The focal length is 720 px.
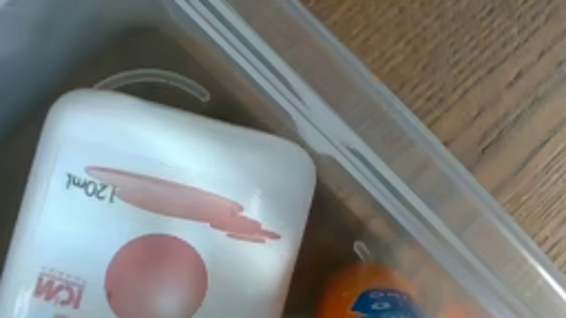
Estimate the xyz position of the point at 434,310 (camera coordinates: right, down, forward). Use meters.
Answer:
(0.043, 0.042, 0.199)

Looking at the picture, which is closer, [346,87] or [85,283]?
[85,283]

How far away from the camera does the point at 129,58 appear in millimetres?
193

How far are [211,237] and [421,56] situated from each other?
7.8cm

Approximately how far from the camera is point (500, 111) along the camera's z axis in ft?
0.646

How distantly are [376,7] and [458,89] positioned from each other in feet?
0.106

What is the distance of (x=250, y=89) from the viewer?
0.195 meters

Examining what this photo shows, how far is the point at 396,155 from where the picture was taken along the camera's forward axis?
197mm

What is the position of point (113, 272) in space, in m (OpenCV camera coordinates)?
(-0.035, 0.024, 0.160)

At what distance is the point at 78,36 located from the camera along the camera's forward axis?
0.626 feet

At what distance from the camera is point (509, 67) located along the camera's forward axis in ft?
0.644

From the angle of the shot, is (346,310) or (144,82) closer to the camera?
(346,310)

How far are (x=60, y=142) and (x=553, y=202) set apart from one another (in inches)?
5.17

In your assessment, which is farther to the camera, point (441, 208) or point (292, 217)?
point (441, 208)

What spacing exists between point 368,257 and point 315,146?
0.110ft

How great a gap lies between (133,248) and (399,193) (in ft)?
0.245

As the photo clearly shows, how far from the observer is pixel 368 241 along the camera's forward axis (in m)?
0.198

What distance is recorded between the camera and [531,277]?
0.200 meters

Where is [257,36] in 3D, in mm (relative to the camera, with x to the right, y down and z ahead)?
(-6, -33, 195)

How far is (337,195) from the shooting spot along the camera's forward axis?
7.75 inches

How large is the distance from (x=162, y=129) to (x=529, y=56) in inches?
4.13
